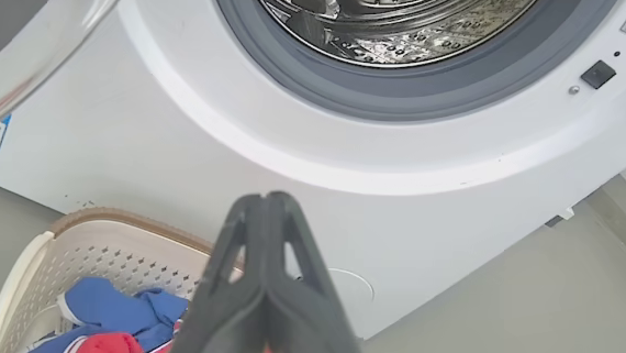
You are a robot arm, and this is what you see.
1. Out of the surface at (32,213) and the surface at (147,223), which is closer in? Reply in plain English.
The surface at (147,223) is nearer.
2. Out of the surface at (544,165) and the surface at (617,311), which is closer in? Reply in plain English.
The surface at (544,165) is nearer.
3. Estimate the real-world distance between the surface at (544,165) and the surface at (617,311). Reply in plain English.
approx 1015 millimeters
